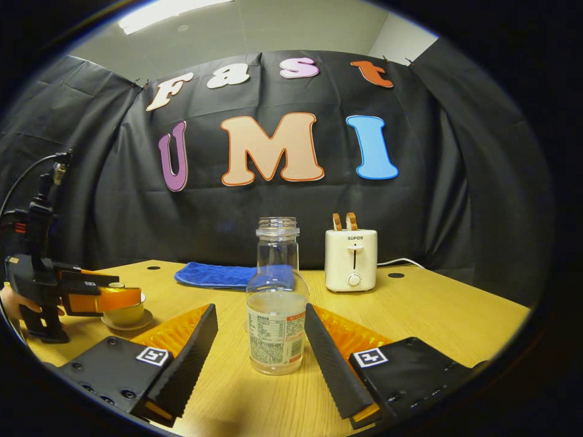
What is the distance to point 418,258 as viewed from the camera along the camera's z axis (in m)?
0.621

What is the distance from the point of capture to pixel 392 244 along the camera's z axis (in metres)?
0.638

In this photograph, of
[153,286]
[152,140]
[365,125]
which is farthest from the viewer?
[152,140]

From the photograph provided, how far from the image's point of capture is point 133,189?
2.446 feet

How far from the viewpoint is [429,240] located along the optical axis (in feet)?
1.994

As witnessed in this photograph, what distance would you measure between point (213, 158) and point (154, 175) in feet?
1.129

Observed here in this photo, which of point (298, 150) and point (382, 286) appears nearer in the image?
point (382, 286)

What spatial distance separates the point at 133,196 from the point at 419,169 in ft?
4.334

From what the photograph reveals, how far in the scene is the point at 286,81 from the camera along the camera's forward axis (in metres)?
0.688

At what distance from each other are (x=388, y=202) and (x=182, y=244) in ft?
2.791

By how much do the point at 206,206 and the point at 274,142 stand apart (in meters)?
0.388

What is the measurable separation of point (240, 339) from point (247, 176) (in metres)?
0.606

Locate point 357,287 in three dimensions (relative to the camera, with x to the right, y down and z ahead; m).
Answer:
(0.162, 0.184, 0.418)

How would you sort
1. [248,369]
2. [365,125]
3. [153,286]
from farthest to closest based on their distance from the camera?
[365,125] > [153,286] > [248,369]

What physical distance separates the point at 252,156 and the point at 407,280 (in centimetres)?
70.9

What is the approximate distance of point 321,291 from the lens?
0.463m

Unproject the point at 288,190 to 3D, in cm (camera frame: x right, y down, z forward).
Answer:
(-0.8, -11.1, 67.8)

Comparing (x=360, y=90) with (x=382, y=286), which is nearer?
(x=382, y=286)

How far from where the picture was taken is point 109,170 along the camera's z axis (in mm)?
740

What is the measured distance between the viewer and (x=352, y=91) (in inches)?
25.67

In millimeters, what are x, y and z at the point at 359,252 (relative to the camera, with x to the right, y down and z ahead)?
(158, 86, 422)

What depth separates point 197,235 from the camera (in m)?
0.727

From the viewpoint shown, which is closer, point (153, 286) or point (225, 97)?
point (153, 286)
